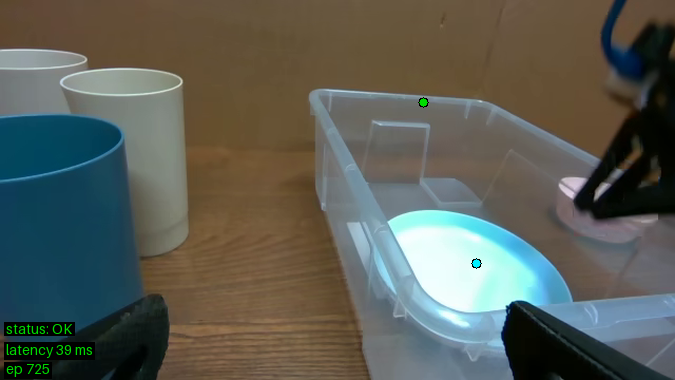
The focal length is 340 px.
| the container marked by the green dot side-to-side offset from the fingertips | 11.3cm right. |
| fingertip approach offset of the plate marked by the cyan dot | 22.0cm. |
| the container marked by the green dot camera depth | 45.7cm. |
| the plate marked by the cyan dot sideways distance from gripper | 14.5cm right. |
